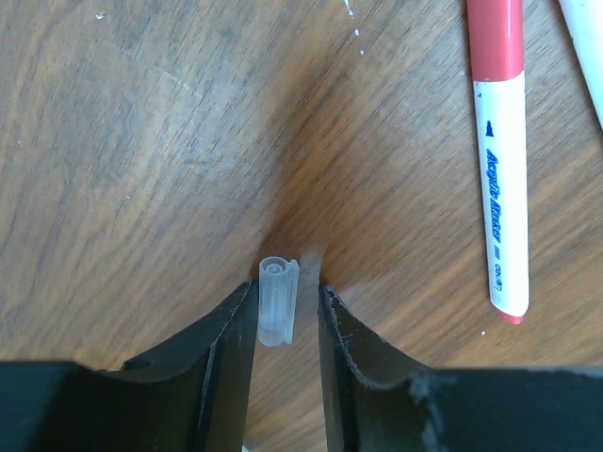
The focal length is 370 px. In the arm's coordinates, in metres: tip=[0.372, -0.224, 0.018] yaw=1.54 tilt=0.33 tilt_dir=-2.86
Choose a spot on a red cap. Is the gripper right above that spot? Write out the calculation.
Red cap: at (495, 19)
Going straight down, the gripper lands at: (287, 289)
Error right in the image: about 0.054 m
Error up in the image: about 0.097 m
Image right, in the arm's axes = (cos(yaw), sin(yaw)) = (cos(1.54), sin(1.54)) = (0.031, 1.000)
Image up, in the arm's axes = (-sin(yaw), cos(yaw)) = (-1.000, 0.031)
Move = error right * image right + error up * image up = 0.054 * (0.031, 1.000) + 0.097 * (-1.000, 0.031) = (-0.095, 0.057) m
Goal = tip + move = (0.372, -0.224) + (-0.095, 0.057) = (0.277, -0.167) m
Length of the move = sqrt((-0.095)^2 + 0.057^2) = 0.111 m
Lined up (within 0.02 m)? 0.111 >= 0.02, so no
